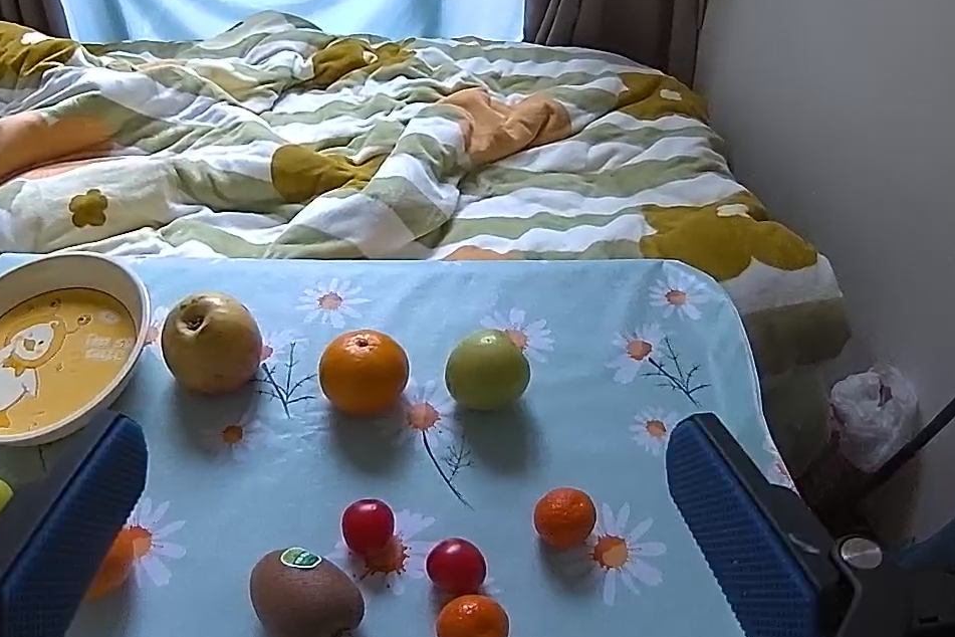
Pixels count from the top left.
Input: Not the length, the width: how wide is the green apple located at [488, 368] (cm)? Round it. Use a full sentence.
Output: Width-wise, the green apple located at [488, 368] comes in at 5 cm.
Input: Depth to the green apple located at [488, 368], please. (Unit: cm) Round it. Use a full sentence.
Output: From where the picture was taken, the green apple located at [488, 368] is about 38 cm away.
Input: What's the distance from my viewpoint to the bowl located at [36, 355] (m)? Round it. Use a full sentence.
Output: Looking through the camera, the bowl located at [36, 355] is about 0.43 m away.
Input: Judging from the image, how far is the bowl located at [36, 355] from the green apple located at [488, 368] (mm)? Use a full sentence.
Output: The straight-line distance between the bowl located at [36, 355] and the green apple located at [488, 368] is 355 mm.
